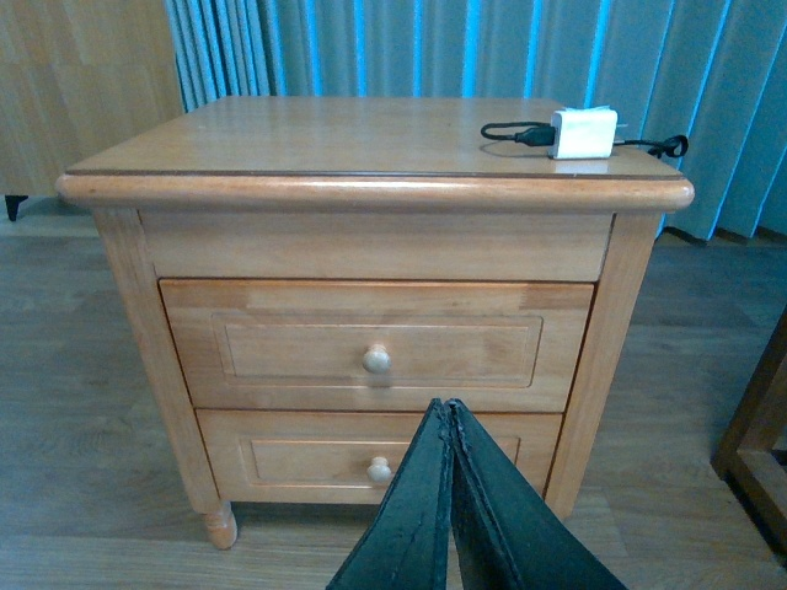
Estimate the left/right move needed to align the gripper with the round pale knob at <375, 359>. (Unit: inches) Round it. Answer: 1 inch to the left
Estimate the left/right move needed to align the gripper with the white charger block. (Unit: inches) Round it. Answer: 6 inches to the right
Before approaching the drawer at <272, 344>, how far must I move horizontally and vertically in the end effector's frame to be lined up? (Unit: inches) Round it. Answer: 5 inches to the left and 8 inches down
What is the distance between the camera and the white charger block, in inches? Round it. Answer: 16 inches
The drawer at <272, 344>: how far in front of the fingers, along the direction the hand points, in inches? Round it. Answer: 12 inches
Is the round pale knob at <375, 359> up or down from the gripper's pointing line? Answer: down
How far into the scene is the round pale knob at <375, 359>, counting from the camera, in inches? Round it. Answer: 17 inches
